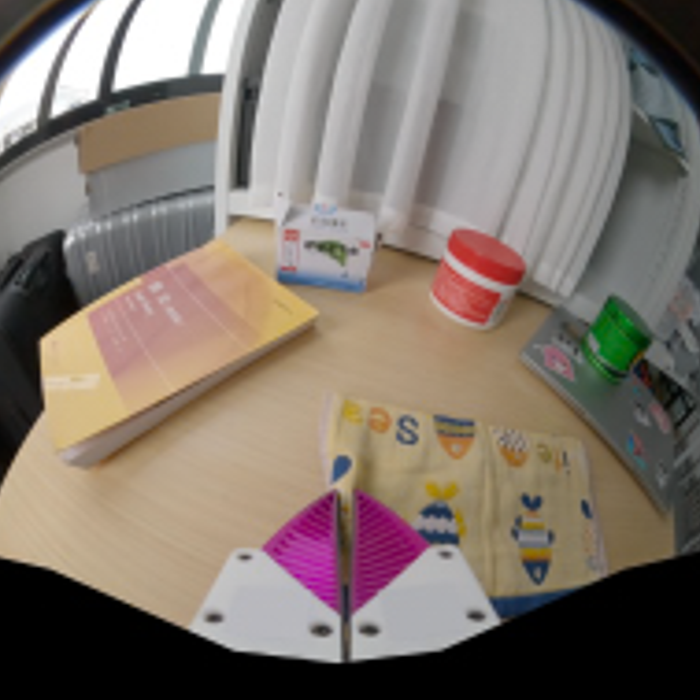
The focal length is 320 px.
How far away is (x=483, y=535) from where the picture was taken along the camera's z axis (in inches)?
6.74

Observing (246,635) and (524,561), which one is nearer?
(246,635)

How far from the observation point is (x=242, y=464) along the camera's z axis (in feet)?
0.630

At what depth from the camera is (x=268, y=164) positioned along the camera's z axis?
337 millimetres

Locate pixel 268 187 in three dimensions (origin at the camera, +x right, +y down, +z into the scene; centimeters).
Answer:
(-9.8, -20.2, 35.5)

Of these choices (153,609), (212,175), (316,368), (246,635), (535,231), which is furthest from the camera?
(212,175)

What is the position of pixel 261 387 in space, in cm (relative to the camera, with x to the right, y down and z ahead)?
(-6.8, 2.8, 24.3)

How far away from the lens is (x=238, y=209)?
0.450m

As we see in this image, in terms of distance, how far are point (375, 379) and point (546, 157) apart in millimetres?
336

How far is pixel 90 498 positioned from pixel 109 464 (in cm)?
3.0

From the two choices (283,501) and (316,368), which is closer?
(283,501)

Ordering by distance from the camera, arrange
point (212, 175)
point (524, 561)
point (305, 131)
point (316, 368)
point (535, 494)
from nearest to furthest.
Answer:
point (524, 561) → point (535, 494) → point (316, 368) → point (305, 131) → point (212, 175)

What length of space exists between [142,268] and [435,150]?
61.6 cm

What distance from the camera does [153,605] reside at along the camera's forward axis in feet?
0.355

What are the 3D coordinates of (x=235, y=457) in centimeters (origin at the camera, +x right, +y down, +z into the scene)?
(-7.5, 7.0, 19.5)

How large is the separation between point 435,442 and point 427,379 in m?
0.076

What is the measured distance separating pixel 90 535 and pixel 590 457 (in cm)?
43.0

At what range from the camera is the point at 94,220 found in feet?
1.556

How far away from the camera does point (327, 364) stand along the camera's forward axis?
0.274 m

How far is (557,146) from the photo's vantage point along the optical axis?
0.260m

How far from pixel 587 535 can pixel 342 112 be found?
476mm

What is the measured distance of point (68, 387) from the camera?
6.68 inches
